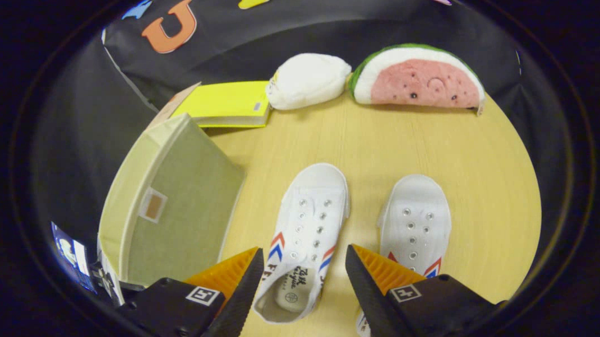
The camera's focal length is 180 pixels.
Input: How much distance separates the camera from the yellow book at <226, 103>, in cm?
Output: 39.0 centimetres
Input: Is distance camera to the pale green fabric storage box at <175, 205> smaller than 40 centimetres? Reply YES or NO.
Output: YES
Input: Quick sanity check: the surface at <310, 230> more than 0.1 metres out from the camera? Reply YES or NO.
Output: YES
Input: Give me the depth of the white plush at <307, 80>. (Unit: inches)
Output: 12.2 inches
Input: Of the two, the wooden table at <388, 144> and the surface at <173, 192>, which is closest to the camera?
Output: the surface at <173, 192>
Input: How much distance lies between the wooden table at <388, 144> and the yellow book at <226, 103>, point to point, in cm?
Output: 37.3 centimetres
